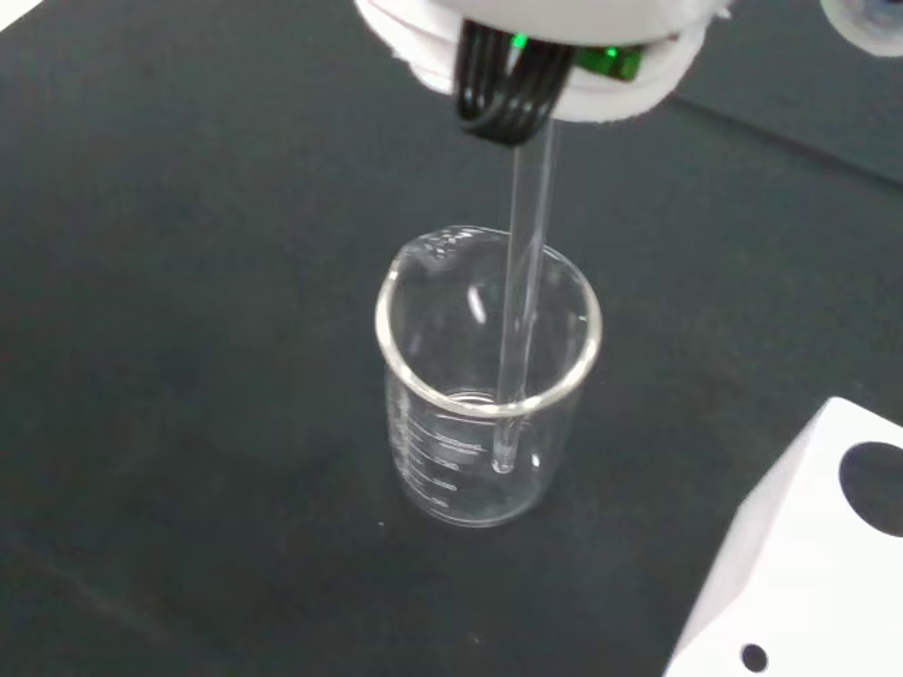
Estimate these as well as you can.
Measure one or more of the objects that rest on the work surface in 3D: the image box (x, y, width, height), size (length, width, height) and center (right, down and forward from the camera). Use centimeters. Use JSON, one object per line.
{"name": "clear glass beaker", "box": [375, 227, 227, 299], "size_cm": [6.8, 6.7, 9.8], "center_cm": [0.9, 2.0, 30.2]}

